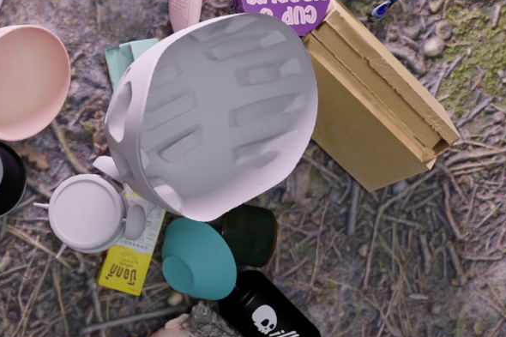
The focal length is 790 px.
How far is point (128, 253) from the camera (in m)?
1.07
